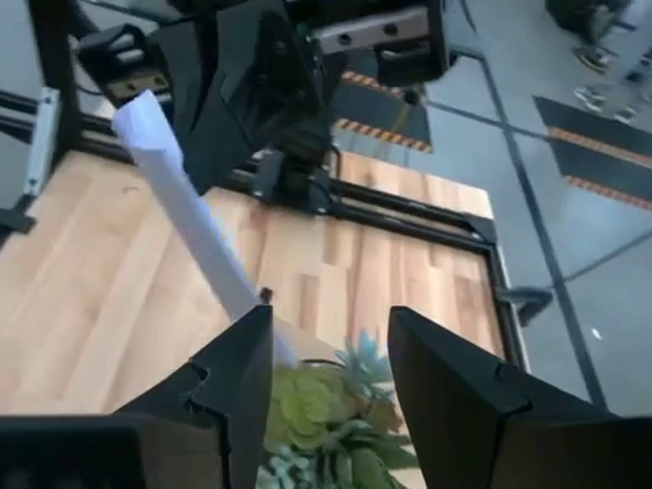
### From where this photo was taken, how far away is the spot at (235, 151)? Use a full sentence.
The camera sees the spot at (235, 151) at a depth of 0.193 m.

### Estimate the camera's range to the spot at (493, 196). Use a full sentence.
The depth of the spot at (493, 196) is 2.588 m.

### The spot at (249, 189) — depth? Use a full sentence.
Judging by eye, the spot at (249, 189) is 0.734 m from the camera.

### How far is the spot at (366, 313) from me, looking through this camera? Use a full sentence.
The spot at (366, 313) appears at a camera distance of 0.659 m.

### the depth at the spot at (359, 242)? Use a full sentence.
The range from the camera to the spot at (359, 242) is 0.744 m.

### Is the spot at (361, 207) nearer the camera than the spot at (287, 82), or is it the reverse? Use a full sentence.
Of the spot at (361, 207) and the spot at (287, 82), the shallower in depth is the spot at (287, 82).

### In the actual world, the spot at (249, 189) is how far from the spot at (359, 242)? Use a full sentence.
The distance separating the spot at (249, 189) and the spot at (359, 242) is roughly 0.204 m.

